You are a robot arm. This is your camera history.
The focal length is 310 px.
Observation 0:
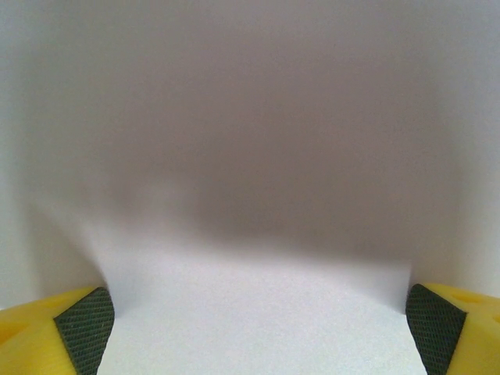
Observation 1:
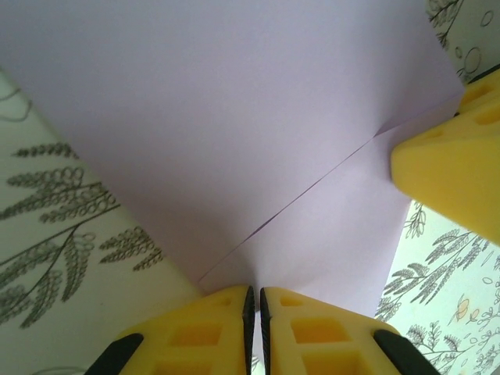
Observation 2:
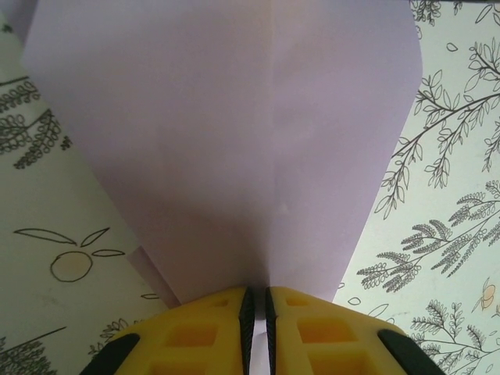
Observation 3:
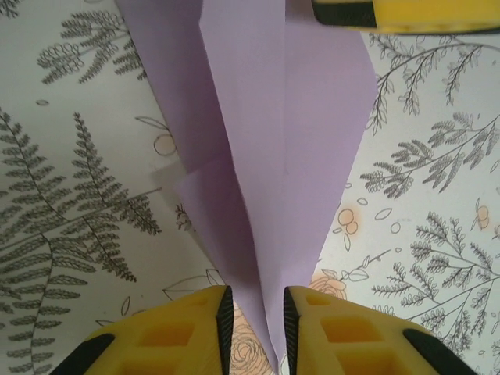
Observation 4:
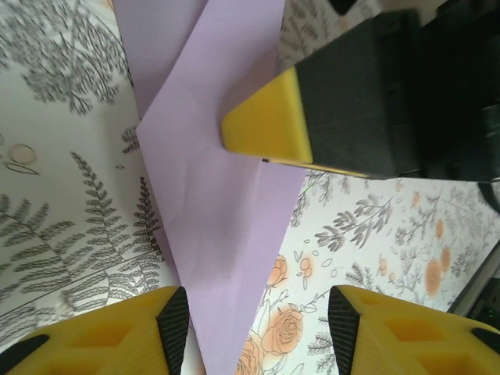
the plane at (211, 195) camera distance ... 151 mm
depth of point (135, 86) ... 134 mm
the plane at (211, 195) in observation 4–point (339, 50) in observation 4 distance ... 86 mm
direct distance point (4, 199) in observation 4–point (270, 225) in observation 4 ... 122 mm
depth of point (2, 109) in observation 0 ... 81 mm
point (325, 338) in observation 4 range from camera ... 209 mm
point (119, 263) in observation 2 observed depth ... 76 mm
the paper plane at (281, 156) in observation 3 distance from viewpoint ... 130 mm
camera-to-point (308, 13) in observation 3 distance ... 132 mm
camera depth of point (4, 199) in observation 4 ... 105 mm
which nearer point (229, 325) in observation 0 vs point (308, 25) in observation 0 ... point (308, 25) in observation 0
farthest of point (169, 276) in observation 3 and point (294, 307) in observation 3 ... point (169, 276) in observation 3
